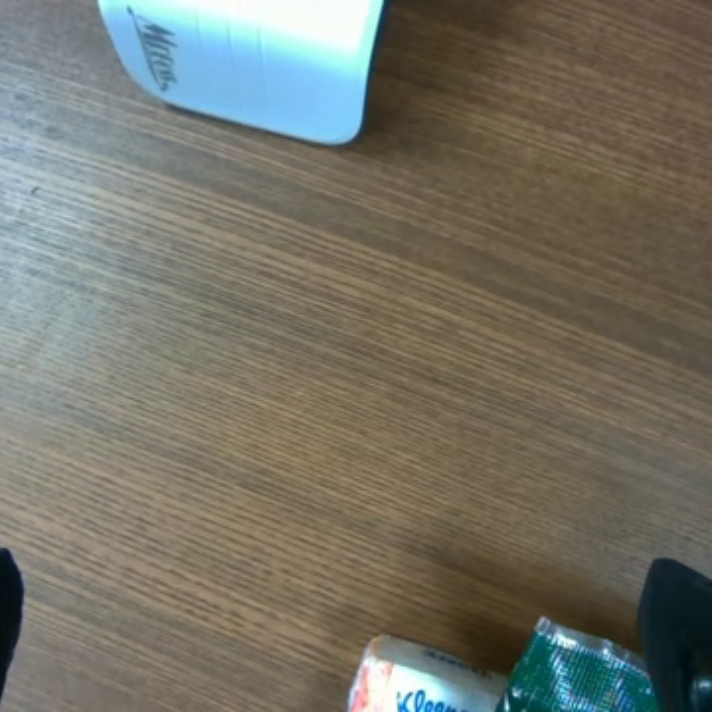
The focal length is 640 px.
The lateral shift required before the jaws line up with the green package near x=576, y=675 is 0.070 m to the right.
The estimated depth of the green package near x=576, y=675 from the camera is 0.180 m.
